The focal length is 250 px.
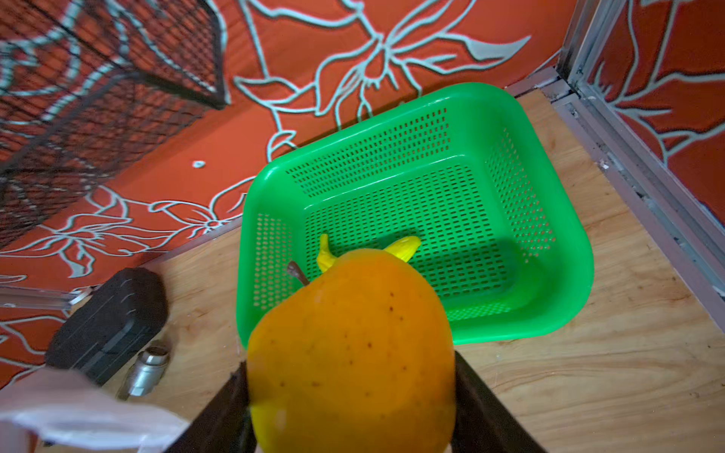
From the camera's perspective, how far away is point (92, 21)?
0.235 m

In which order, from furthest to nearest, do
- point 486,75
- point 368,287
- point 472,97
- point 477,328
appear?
point 486,75 → point 472,97 → point 477,328 → point 368,287

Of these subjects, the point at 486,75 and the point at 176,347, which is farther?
the point at 176,347

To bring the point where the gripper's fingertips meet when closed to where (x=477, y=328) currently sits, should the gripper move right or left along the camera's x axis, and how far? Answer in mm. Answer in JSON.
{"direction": "right", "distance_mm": 105}

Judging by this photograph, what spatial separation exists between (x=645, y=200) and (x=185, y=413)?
2.336 feet

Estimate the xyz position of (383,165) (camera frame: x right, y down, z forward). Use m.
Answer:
(0.044, -0.083, 0.394)

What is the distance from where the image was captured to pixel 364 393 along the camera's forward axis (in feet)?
0.222

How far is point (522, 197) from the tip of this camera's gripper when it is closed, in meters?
0.265

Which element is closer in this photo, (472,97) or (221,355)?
(472,97)

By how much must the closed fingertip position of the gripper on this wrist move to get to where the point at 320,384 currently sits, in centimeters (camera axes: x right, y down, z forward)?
(-1.0, -1.0, -2.7)

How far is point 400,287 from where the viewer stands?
3.25 inches

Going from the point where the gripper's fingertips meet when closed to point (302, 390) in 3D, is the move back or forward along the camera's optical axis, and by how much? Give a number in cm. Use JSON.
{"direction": "back", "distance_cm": 2.7}

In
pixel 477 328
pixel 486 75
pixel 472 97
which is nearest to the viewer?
pixel 477 328

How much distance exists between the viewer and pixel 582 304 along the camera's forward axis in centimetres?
19.9

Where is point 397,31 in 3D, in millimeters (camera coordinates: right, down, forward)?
(51, -213, 305)

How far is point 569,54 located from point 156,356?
31.25 inches

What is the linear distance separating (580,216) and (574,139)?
0.330ft

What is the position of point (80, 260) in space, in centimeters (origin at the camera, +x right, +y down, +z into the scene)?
(-60.6, 7.9, 55.8)

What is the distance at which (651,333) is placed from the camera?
245 millimetres

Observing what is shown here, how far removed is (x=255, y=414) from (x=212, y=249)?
53.0 centimetres

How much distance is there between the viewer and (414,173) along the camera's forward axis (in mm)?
398

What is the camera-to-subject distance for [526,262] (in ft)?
0.937

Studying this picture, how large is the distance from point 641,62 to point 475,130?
188mm

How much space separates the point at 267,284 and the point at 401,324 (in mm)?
323

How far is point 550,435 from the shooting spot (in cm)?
25.0

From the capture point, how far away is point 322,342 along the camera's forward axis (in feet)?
0.238

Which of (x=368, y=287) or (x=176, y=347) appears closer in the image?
(x=368, y=287)
